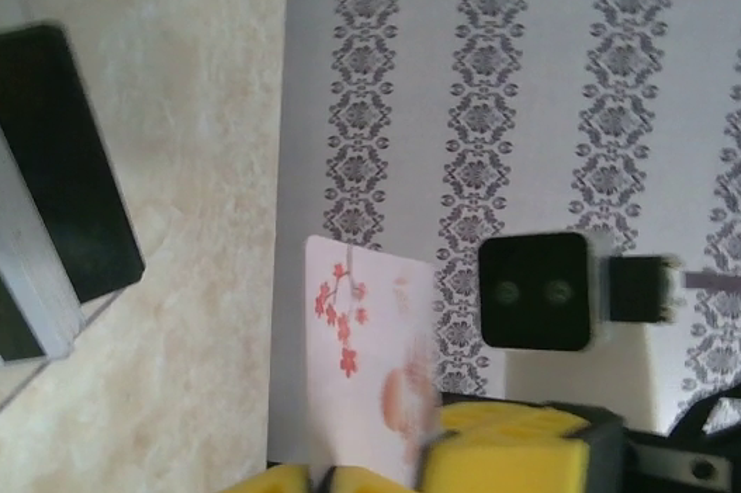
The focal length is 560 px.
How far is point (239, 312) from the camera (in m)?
0.505
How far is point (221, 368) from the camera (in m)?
0.474
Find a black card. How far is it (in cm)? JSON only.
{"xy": [26, 69], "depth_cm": 13.9}
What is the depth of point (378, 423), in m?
0.105
